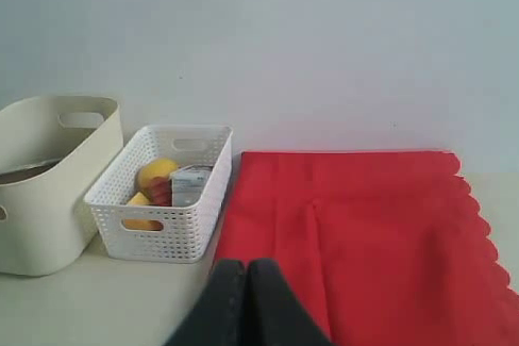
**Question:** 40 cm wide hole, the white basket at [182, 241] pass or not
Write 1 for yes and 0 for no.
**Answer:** 1

